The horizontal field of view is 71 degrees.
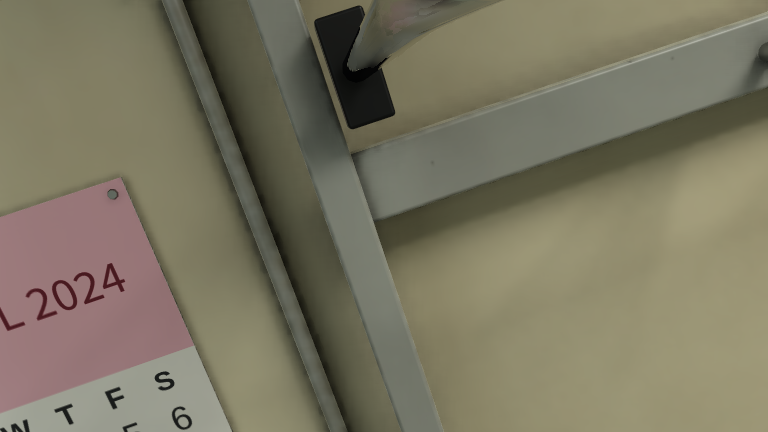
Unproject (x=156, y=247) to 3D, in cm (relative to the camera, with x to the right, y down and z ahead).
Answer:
(-21.0, 2.9, 49.6)

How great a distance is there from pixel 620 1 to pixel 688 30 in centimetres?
7.6

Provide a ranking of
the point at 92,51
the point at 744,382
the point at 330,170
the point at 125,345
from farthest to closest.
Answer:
the point at 744,382
the point at 125,345
the point at 92,51
the point at 330,170

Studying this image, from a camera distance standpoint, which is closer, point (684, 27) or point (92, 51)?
point (92, 51)

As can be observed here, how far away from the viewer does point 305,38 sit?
0.401 metres

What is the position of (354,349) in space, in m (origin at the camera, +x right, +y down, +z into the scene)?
(-0.029, 0.133, 0.538)

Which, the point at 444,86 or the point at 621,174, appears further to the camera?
the point at 621,174

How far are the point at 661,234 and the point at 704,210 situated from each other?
5.1cm

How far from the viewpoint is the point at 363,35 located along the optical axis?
0.650 ft

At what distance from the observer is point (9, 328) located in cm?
49.1

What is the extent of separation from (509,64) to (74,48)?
38.3 cm

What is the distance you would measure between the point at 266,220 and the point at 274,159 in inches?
2.22

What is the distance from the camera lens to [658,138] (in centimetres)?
53.3

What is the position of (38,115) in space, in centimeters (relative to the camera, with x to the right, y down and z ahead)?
(-29.8, -8.7, 46.3)

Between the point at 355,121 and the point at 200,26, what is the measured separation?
185 millimetres

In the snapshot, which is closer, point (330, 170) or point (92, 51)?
point (330, 170)

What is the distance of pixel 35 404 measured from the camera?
0.507 meters

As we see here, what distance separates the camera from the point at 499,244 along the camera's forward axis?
535 millimetres

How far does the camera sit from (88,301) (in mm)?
495

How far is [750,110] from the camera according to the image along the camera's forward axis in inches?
21.23

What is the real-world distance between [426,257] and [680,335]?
0.295 m

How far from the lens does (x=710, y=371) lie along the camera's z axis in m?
0.591

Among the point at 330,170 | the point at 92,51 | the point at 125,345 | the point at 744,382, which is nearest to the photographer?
the point at 330,170
